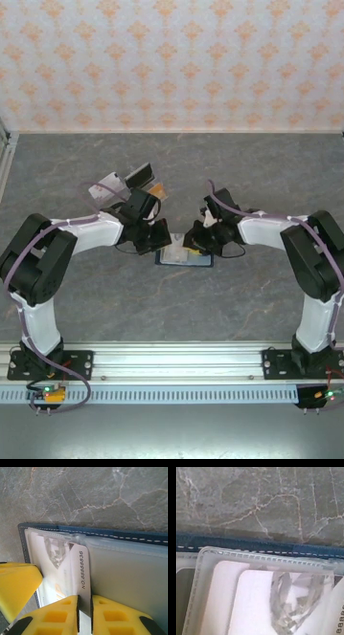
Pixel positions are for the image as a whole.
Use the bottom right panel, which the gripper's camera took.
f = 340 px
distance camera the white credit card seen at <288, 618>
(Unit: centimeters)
10.8cm

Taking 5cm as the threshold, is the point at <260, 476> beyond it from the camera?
yes

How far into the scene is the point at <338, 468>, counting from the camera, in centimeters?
11.7cm

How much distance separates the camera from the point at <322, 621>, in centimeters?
11.8cm

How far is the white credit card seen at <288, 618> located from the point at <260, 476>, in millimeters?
45mm

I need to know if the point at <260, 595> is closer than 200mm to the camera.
yes

